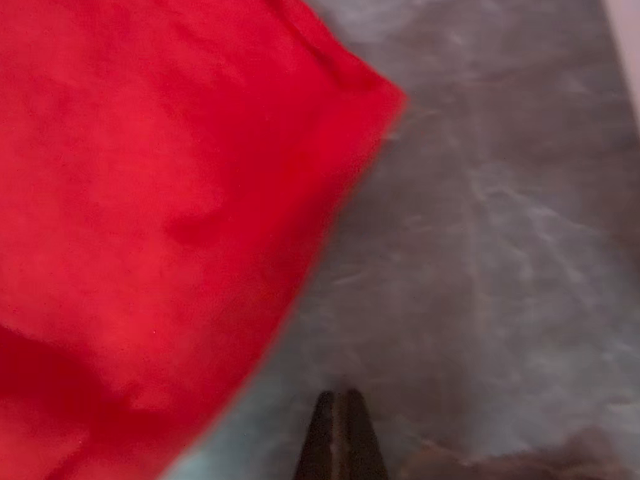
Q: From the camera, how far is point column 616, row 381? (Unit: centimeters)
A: 10.0
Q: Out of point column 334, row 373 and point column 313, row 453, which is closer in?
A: point column 313, row 453
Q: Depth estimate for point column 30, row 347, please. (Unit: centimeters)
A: 9.8
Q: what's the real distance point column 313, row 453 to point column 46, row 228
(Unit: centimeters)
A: 7.3
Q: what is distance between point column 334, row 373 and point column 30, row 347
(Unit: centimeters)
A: 6.7
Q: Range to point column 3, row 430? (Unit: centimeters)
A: 9.8
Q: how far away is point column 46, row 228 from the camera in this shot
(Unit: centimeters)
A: 9.7
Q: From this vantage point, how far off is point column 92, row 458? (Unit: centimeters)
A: 10.1
